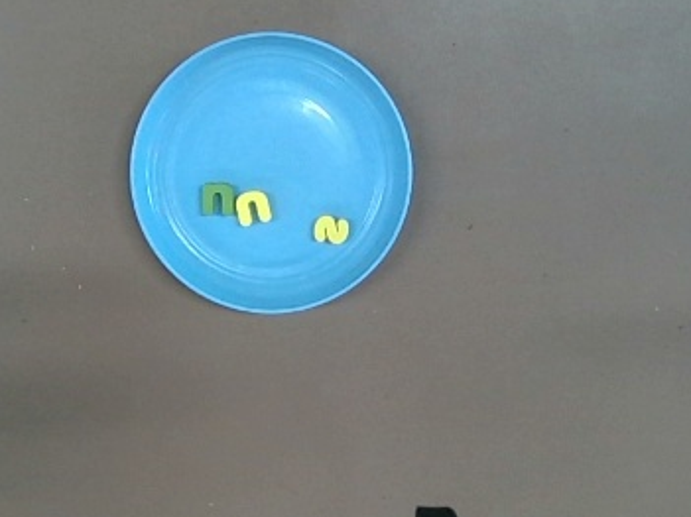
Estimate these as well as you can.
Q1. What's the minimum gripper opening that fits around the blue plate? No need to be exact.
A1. 8 inches.

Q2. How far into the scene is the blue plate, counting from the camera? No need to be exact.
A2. 22 inches.

